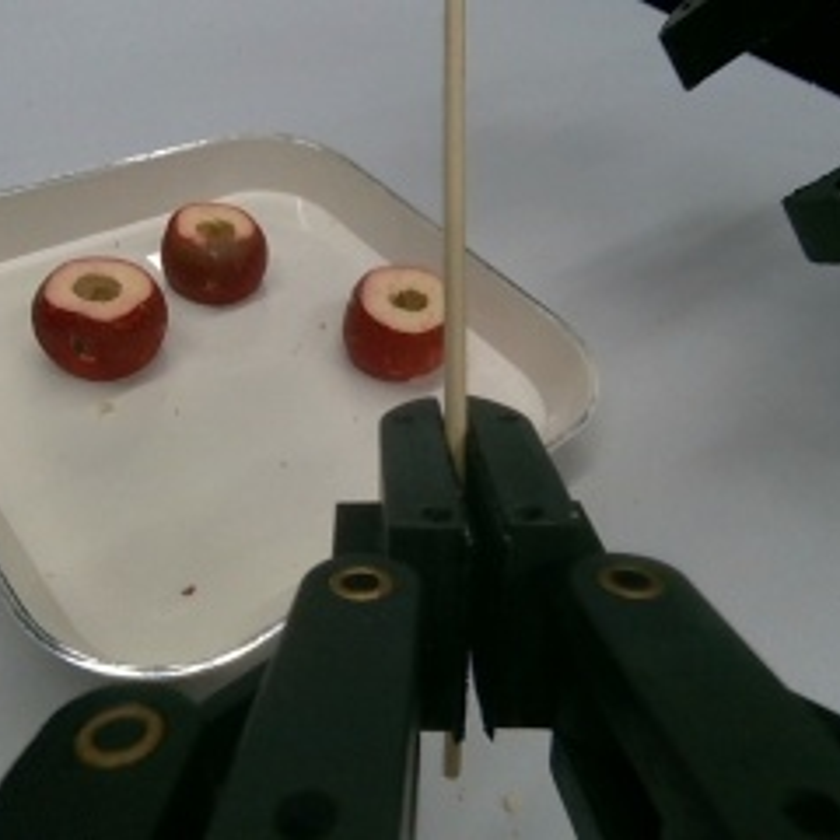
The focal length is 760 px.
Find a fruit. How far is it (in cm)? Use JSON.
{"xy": [96, 302], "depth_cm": 17.9}
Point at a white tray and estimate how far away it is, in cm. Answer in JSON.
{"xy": [141, 491], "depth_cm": 17.0}
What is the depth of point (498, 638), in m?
0.077
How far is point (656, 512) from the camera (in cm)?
19.2
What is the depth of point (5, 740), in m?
0.133
